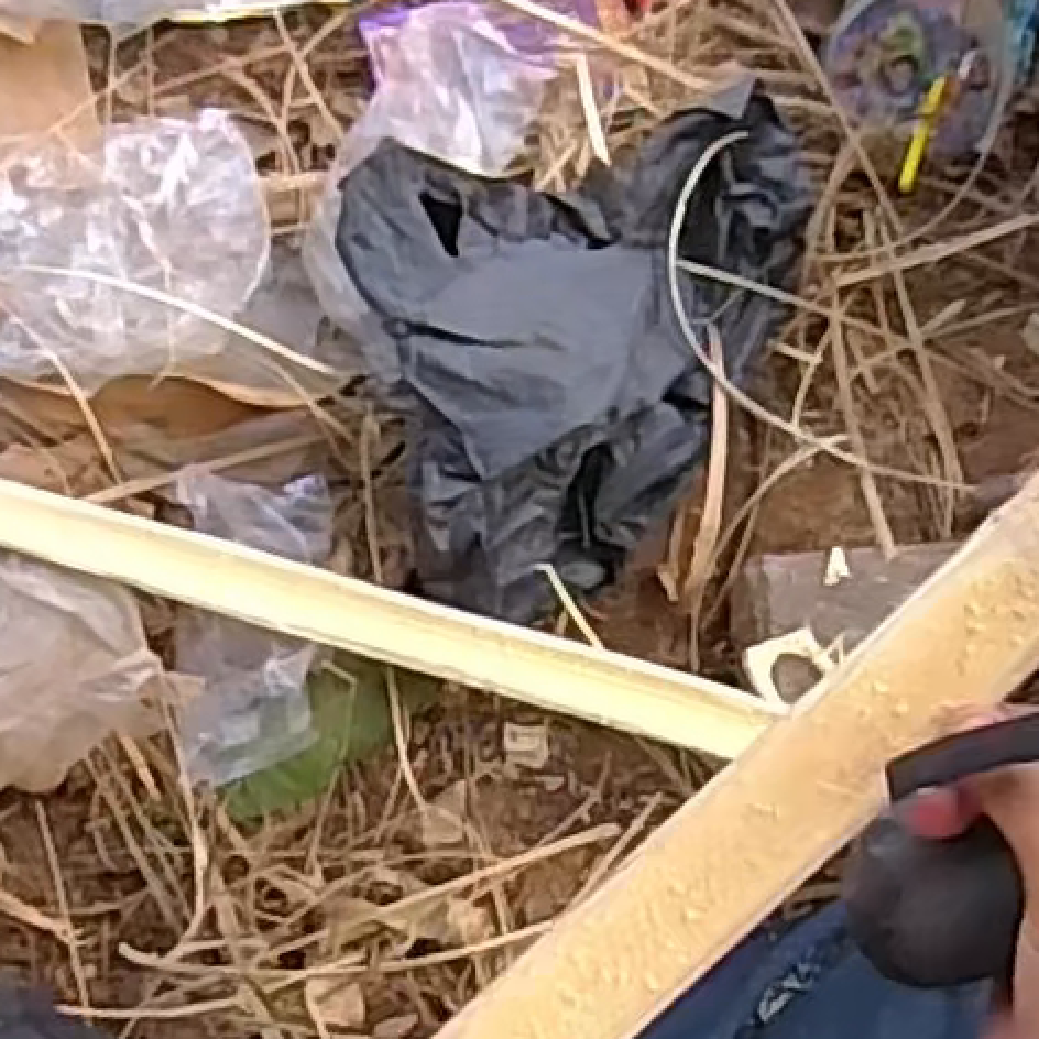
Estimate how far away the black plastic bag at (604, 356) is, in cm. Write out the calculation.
Edge pixels: (759, 90), (430, 596)
Actual size ~ 26.3 cm
Apparent size = sqrt((759 - 430)**2 + (596 - 90)**2) = 604 px
Focal length ~ 1470 px
Distance = focal length * actual size / apparent size = 1470 * 26.3 / 604 = 64.0 cm
